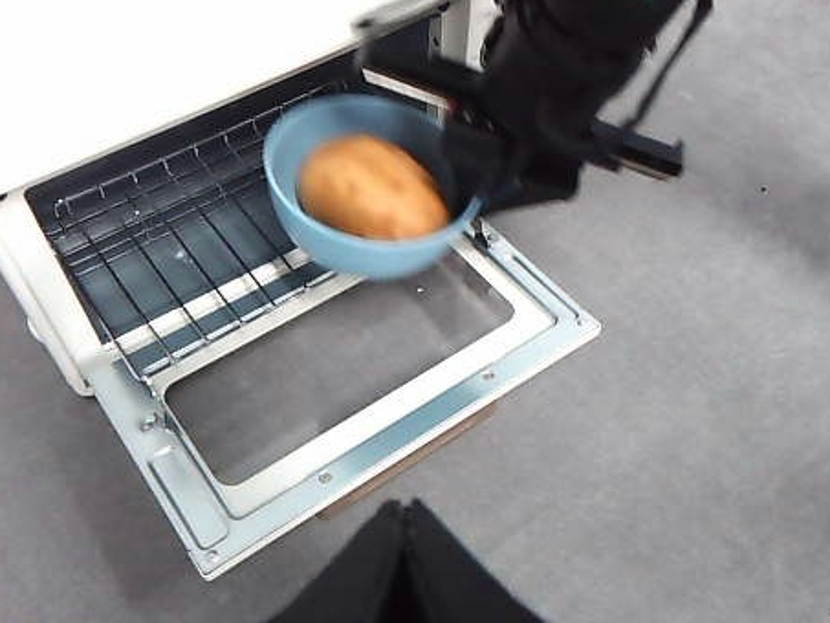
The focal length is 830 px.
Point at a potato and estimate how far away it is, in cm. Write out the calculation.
Pixel: (361, 184)
Opposite edges: (304, 161), (447, 219)
Apparent size = √((447 − 304)² + (219 − 161)²) = 154 px
True size ≈ 9.0 cm
Distance = focal length × true size ÷ apparent size = 830 × 9.0 ÷ 154 = 48.5 cm
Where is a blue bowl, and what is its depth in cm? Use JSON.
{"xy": [321, 120], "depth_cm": 50.6}
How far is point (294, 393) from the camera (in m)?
0.568
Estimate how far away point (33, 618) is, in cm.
48.1
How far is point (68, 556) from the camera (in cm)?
50.2
